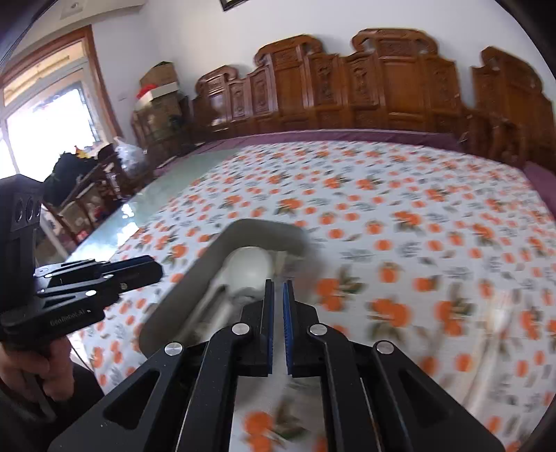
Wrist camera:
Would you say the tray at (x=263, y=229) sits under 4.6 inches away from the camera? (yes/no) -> no
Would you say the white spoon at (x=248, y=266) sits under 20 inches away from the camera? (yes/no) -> yes
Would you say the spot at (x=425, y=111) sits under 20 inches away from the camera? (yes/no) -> no
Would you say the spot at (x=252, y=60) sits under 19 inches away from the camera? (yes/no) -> no
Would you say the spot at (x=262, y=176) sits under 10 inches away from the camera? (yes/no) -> no
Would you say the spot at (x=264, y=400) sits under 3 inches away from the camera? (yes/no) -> no
